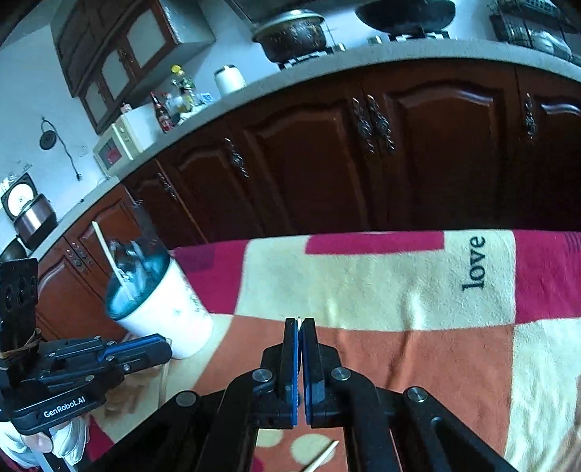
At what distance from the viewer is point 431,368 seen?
17.0 centimetres

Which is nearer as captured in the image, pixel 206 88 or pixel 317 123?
pixel 317 123

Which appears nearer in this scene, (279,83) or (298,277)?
(298,277)

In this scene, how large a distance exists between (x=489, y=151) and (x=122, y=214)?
151.5 centimetres

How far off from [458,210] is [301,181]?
468mm

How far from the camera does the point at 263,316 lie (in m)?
0.299

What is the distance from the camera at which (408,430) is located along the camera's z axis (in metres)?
0.048

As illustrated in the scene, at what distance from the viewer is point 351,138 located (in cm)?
58.0

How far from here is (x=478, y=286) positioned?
0.187 meters

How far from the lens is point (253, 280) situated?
1.071 ft

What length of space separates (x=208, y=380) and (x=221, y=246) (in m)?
0.206

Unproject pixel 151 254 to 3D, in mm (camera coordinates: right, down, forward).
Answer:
(-187, 21, 290)

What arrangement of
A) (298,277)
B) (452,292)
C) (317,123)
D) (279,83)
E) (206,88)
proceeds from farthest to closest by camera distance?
1. (206,88)
2. (317,123)
3. (279,83)
4. (298,277)
5. (452,292)

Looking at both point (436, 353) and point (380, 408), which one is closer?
point (380, 408)

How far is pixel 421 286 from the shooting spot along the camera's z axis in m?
0.221

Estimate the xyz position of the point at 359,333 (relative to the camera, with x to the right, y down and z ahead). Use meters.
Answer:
(0.072, 0.100, 0.232)

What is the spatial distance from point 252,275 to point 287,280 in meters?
0.057

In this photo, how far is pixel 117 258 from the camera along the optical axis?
0.290 m

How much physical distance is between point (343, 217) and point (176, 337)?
0.609 m

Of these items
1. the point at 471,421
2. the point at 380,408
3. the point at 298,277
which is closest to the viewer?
the point at 380,408

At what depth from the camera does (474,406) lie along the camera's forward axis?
12.2 cm

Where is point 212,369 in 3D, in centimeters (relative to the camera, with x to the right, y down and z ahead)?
(-9.9, 16.3, 26.0)

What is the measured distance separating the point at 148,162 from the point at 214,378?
3.159ft
